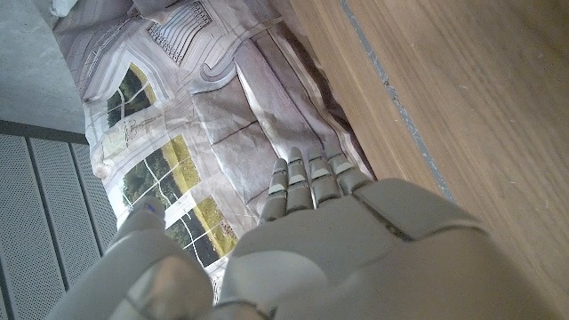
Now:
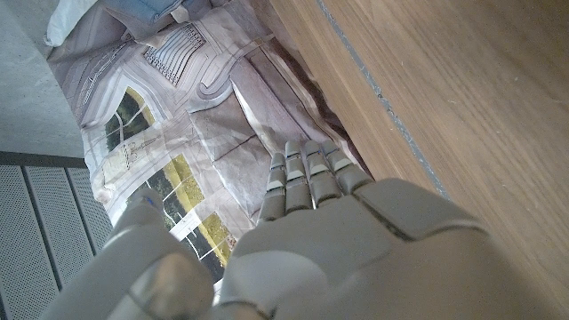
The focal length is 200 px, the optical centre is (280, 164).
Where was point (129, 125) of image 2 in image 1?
[131, 103]
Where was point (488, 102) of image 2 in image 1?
[504, 86]
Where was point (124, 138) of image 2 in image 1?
[124, 115]
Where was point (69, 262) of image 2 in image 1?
[69, 235]
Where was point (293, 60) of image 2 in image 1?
[301, 47]
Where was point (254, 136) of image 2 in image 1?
[255, 122]
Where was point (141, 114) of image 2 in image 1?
[143, 92]
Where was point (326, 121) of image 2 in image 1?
[330, 112]
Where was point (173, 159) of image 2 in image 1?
[172, 139]
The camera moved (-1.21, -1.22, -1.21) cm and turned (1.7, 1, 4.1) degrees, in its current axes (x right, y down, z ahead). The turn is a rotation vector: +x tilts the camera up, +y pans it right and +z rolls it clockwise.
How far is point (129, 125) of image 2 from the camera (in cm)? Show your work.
Match in image 1: (131, 103)
Lens distortion: small
With the camera's turn undone = (131, 103) rotated by (-1.7, -1, -4.1) degrees = (123, 120)
Parallax in x = 123 − 129 = -6 px, too small to triangulate
Estimated depth ≈ 70.1 cm
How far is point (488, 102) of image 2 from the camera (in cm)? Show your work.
Match in image 1: (504, 86)
Lens distortion: small, but non-square pixels can throw off triangulation
Estimated depth ≈ 15.3 cm
